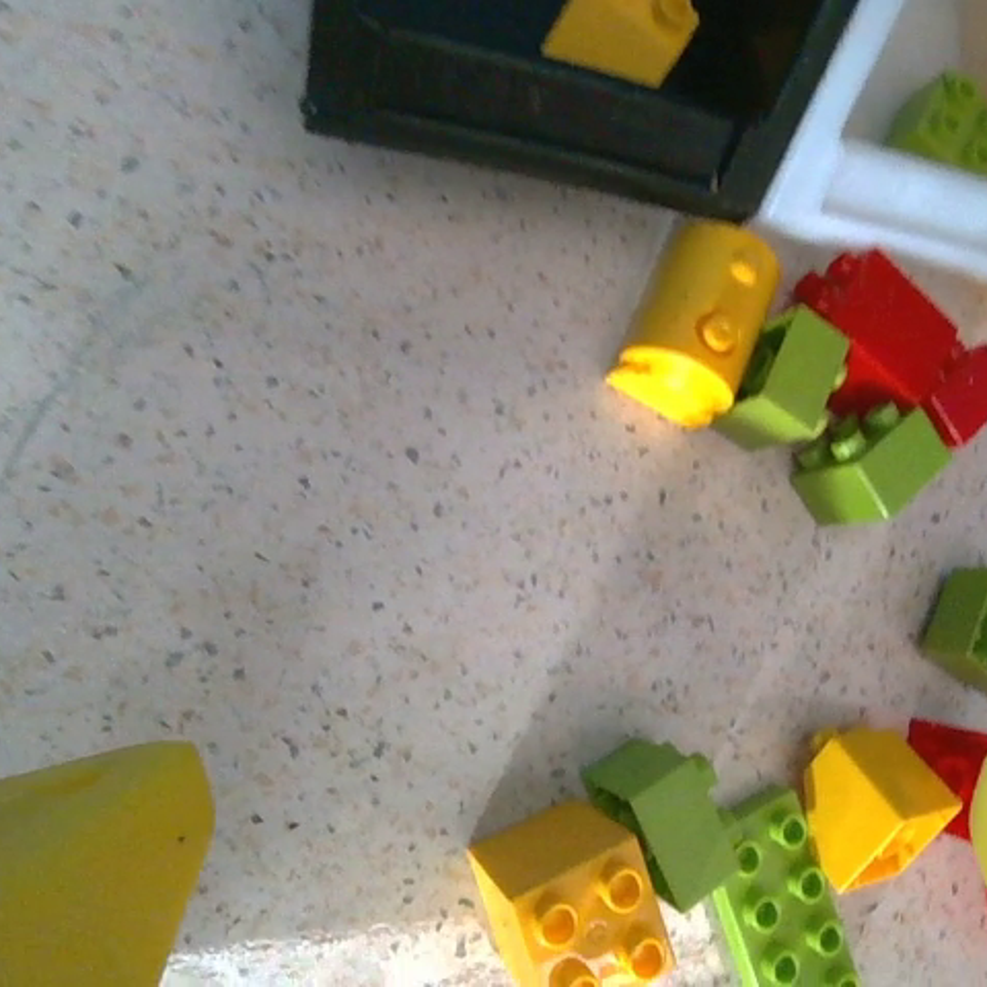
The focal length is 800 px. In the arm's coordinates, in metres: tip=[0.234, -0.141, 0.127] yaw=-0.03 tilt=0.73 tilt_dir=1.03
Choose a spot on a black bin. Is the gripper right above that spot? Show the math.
Black bin: pixel (535, 103)
Where the gripper would land: (402, 690)
Error right in the image: about 0.019 m
Error up in the image: about 0.140 m
Image right, in the arm's axes = (cos(yaw), sin(yaw)) = (cos(-0.03), sin(-0.03)) = (1.000, -0.030)
Image up, in the arm's axes = (-sin(yaw), cos(yaw)) = (0.030, 1.000)
Move = error right * image right + error up * image up = 0.019 * (1.000, -0.030) + 0.140 * (0.030, 1.000) = (0.023, 0.139) m
Target = tip + move = (0.234, -0.141) + (0.023, 0.139) = (0.257, -0.002) m
Distance to move = sqrt(0.023^2 + 0.139^2) = 0.141 m
Lined up (within 0.02 m)? 0.141 >= 0.02, so no
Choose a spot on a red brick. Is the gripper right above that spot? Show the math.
Red brick: pixel (948, 745)
Where the gripper would land: (402, 690)
Error right in the image: about 0.165 m
Error up in the image: about -0.021 m
Image right, in the arm's axes = (cos(yaw), sin(yaw)) = (cos(-0.03), sin(-0.03)) = (1.000, -0.030)
Image up, in the arm's axes = (-sin(yaw), cos(yaw)) = (0.030, 1.000)
Move = error right * image right + error up * image up = 0.165 * (1.000, -0.030) + (-0.021) * (0.030, 1.000) = (0.164, -0.026) m
Target = tip + move = (0.234, -0.141) + (0.164, -0.026) = (0.398, -0.167) m
Distance to move = sqrt(0.164^2 + (-0.026)^2) = 0.166 m
Lined up (within 0.02 m)? 0.166 >= 0.02, so no
